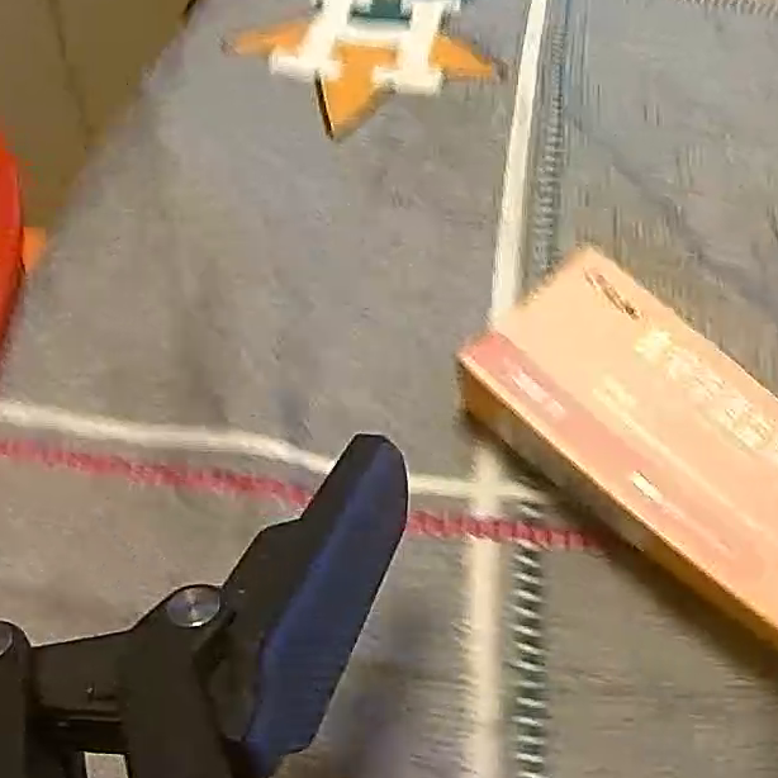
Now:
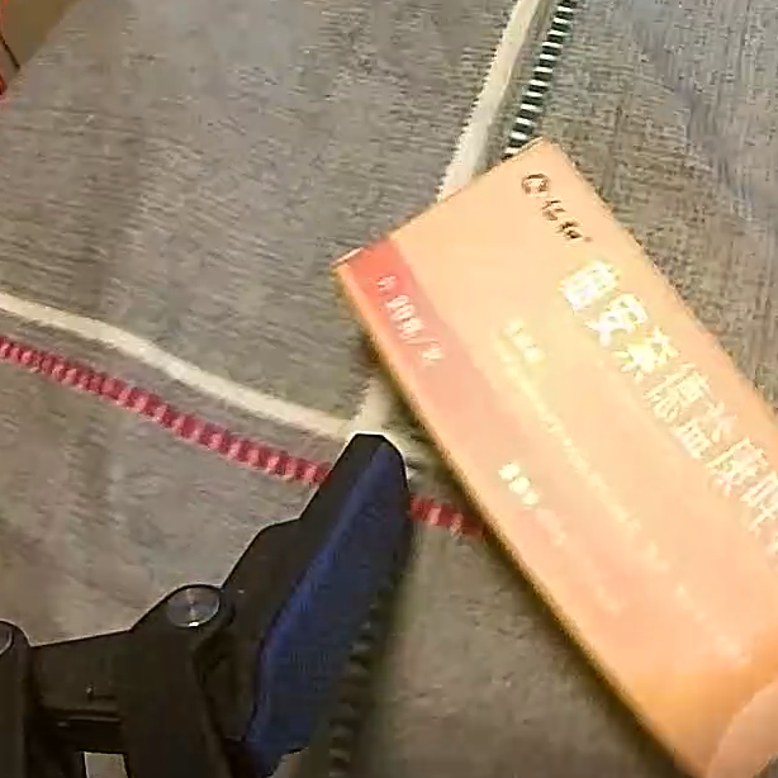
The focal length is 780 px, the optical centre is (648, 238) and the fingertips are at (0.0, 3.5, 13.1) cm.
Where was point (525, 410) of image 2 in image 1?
[635, 437]
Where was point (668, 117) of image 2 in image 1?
[652, 222]
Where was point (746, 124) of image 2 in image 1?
[708, 220]
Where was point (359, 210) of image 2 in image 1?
[429, 318]
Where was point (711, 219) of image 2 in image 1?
[702, 292]
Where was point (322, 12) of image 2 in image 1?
[347, 157]
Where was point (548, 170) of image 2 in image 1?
[598, 266]
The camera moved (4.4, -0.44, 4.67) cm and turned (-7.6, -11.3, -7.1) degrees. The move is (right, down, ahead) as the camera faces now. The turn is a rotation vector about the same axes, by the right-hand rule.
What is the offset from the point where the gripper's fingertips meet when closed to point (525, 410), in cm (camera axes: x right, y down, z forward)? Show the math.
Match in image 1: (635, 437)
Lens distortion: small
Without the rotation = (635, 437) rotated by (7.6, 11.3, 7.1) degrees = (771, 338)
Shift in x = 771 − 525 = 246 px
Pixels from centre = 771 − 648 = 123 px
Depth = (focal length × move right − pixels from centre × move ahead) / shift = (780 × 4.4 − 123 × 4.67) / 246 = (3432 − 574.41) / 246 = 2857.59 / 246 = 11.6 cm
Right of the camera = (x − centre x) × depth / focal length = (525 − 648) × 11.6 / 780 = -1.8 cm
Down from the camera = (y − centre y) × depth / focal length = (410 − 238) × 11.6 / 780 = 2.6 cm
Offset = (right, down, depth) − fingertips = (-1.8, 2.6, 11.6) − (0.0, 3.5, 13.1) = (-1.8, -0.9, -1.5) cm
Between the fingers? maybe
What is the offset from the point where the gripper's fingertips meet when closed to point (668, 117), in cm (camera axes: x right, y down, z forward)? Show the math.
Match in image 1: (652, 222)
Lens distortion: small
Without the rotation = (652, 222) rotated by (7.6, 11.3, 7.1) degrees = (817, 126)
Shift in x = 817 − 668 = 149 px
Pixels from centre = 817 − 648 = 169 px
Depth = (focal length × move right − pixels from centre × move ahead) / shift = (780 × 4.4 − 169 × 4.67) / 149 = (3432 − 789.23) / 149 = 2642.77 / 149 = 17.7 cm
Right of the camera = (x − centre x) × depth / focal length = (668 − 648) × 17.7 / 780 = 0.5 cm
Down from the camera = (y − centre y) × depth / focal length = (117 − 238) × 17.7 / 780 = -2.7 cm
Offset = (right, down, depth) − fingertips = (0.5, -2.7, 17.7) − (0.0, 3.5, 13.1) = (0.5, -6.2, 4.6) cm
Between the fingers? no
